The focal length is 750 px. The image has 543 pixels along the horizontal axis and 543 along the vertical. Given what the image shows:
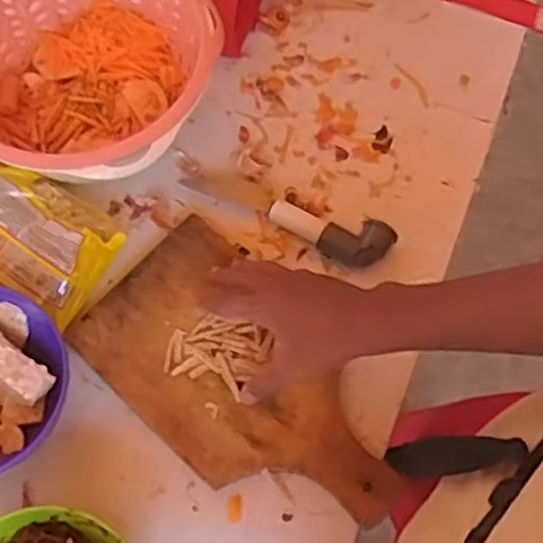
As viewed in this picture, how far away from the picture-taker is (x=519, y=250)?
1508mm

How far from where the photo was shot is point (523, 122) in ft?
5.401

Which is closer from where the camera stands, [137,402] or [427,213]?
[137,402]

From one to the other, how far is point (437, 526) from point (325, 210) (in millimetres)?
337

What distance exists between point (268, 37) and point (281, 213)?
8.44 inches

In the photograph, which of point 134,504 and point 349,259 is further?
point 349,259

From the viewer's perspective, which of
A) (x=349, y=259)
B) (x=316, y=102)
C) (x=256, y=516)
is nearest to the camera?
(x=256, y=516)

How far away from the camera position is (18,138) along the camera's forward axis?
70.4 centimetres

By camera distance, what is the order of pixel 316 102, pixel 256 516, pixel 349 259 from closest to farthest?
pixel 256 516 < pixel 349 259 < pixel 316 102

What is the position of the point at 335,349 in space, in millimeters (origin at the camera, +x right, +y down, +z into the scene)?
(46, 56, 540)

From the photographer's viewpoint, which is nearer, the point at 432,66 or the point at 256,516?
the point at 256,516

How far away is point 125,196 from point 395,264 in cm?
26.0

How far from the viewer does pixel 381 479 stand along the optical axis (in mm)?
609

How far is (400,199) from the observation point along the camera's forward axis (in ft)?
2.357

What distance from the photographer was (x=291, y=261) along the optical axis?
69.3 cm

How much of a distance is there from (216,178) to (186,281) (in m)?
0.122

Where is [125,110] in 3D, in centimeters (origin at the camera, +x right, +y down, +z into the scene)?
(-13.8, -15.3, 70.5)

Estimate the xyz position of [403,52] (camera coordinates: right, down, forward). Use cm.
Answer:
(13.7, -22.7, 78.8)

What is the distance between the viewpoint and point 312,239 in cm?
69.3

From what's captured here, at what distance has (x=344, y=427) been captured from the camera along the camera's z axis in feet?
2.044

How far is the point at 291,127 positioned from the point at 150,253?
7.65 inches

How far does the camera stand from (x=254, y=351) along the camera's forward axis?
0.639 m

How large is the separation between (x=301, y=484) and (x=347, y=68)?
0.418 m
